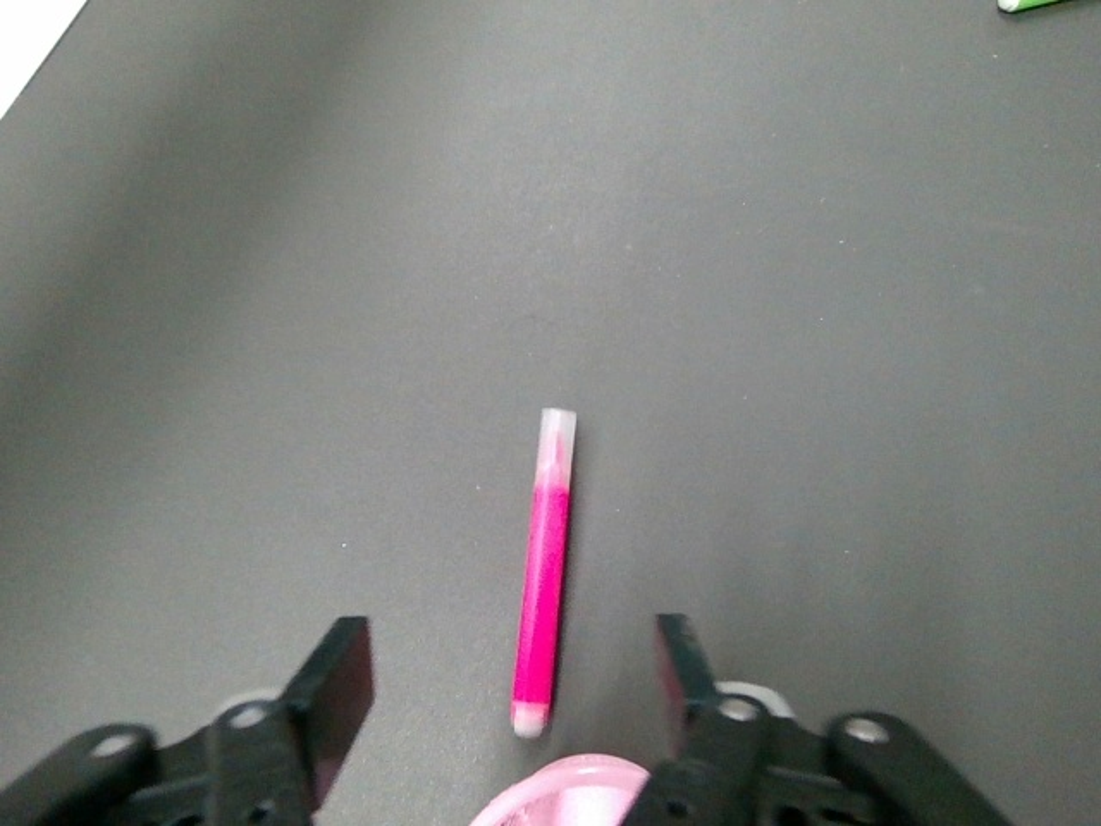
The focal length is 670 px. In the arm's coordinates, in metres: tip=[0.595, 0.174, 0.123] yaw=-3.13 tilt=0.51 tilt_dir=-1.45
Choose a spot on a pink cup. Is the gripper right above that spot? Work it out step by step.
Pink cup: at (587, 790)
Where the gripper would land: (552, 689)
Error right in the picture ≈ 0.016 m
Error up in the picture ≈ -0.029 m
Picture right, in the arm's axes = (cos(yaw), sin(yaw)) = (cos(-3.13), sin(-3.13)) = (-1.000, -0.012)
Picture up, in the arm's axes = (-sin(yaw), cos(yaw)) = (0.012, -1.000)
Move = error right × picture right + error up × picture up = 0.016 × (-1.000, -0.012) + (-0.029) × (0.012, -1.000) = (-0.016, 0.029) m
New position = tip + move = (0.595, 0.174) + (-0.016, 0.029) = (0.579, 0.203) m
Distance to move = √((-0.016)² + 0.029²) = 0.033 m
Lined up (within 0.02 m)? 0.033 ≥ 0.02, so no
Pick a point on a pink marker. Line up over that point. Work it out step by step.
Pink marker: at (537, 644)
Where the gripper would land: (552, 689)
Error right in the picture ≈ -0.006 m
Error up in the picture ≈ 0.017 m
Picture right, in the arm's axes = (cos(yaw), sin(yaw)) = (cos(-3.13), sin(-3.13)) = (-1.000, -0.012)
Picture up, in the arm's axes = (-sin(yaw), cos(yaw)) = (0.012, -1.000)
Move = error right × picture right + error up × picture up = -0.006 × (-1.000, -0.012) + 0.017 × (0.012, -1.000) = (0.006, -0.017) m
New position = tip + move = (0.595, 0.174) + (0.006, -0.017) = (0.601, 0.157) m
Distance to move = √(0.006² + (-0.017)²) = 0.018 m
Lined up before moving (within 0.02 m)? 0.018 < 0.02, so yes
